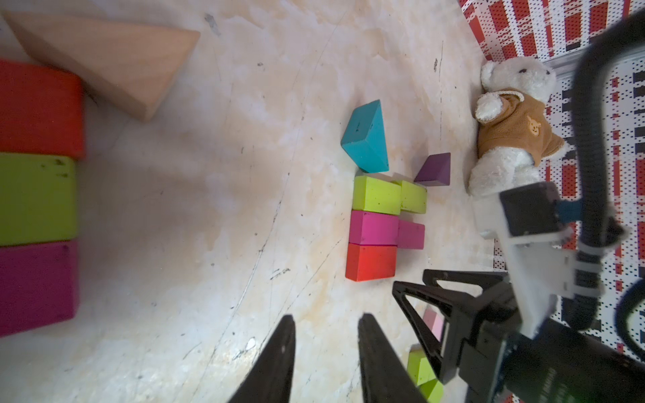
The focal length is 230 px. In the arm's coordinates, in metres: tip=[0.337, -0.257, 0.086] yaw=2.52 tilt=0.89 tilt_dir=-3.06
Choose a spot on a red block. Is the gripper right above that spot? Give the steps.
Red block: at (57, 122)
Spot straight below the gripper: (250, 287)
Error right in the image ≈ -0.083 m
Error up in the image ≈ 0.077 m
Image right, in the arm's axes = (cos(yaw), sin(yaw)) = (cos(2.52), sin(2.52)) = (-0.813, 0.582)
Image up, in the arm's axes = (-sin(yaw), cos(yaw)) = (-0.582, -0.813)
Move = error right × image right + error up × image up = -0.083 × (-0.813, 0.582) + 0.077 × (-0.582, -0.813) = (0.023, -0.111) m
Target = tip + move = (0.337, -0.257) + (0.023, -0.111) = (0.360, -0.368) m
Distance to move = √(0.023² + (-0.111)²) = 0.113 m
Lined up (within 0.02 m)? 0.113 ≥ 0.02, so no
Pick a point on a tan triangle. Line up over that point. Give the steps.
Tan triangle: at (126, 59)
Spot straight below the gripper: (250, 287)
Error right in the image ≈ -0.066 m
Error up in the image ≈ 0.099 m
Image right, in the arm's axes = (cos(yaw), sin(yaw)) = (cos(2.52), sin(2.52)) = (-0.813, 0.582)
Image up, in the arm's axes = (-sin(yaw), cos(yaw)) = (-0.582, -0.813)
Move = error right × image right + error up × image up = -0.066 × (-0.813, 0.582) + 0.099 × (-0.582, -0.813) = (-0.004, -0.119) m
Target = tip + move = (0.337, -0.257) + (-0.004, -0.119) = (0.333, -0.376) m
Distance to move = √((-0.004)² + (-0.119)²) = 0.119 m
Lined up to begin with (within 0.02 m)? 0.119 ≥ 0.02, so no
